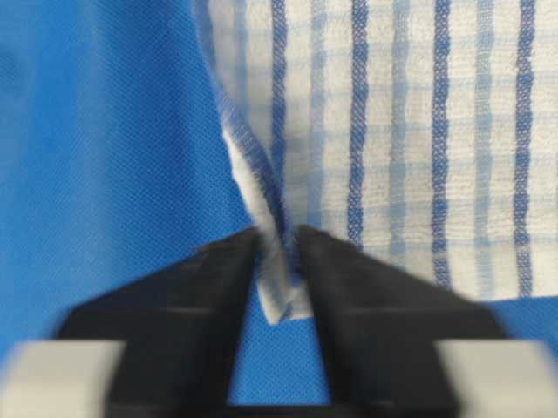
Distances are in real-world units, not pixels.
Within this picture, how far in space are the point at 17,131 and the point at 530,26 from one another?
18.7cm

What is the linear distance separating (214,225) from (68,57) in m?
0.083

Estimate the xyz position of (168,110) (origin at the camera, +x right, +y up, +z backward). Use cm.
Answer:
(-3.8, 3.8, -20.3)

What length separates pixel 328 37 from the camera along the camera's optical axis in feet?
0.647

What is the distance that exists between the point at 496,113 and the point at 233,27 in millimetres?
95

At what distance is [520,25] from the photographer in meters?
0.190

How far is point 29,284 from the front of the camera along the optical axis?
0.695 ft

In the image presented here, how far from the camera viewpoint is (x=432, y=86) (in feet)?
0.635

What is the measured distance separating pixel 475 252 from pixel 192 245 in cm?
9.8

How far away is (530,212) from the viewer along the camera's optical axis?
0.628ft

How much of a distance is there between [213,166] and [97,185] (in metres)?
0.044

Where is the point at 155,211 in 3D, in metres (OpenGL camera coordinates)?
(-0.043, 0.002, -0.203)

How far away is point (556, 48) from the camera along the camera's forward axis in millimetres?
189

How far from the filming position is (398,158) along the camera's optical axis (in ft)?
0.643

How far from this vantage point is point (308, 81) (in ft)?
0.650

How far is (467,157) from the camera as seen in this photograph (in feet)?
0.634

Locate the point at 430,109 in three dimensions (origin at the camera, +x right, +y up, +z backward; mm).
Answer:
(53, 37, -194)

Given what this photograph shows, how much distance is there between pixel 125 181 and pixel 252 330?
0.071m
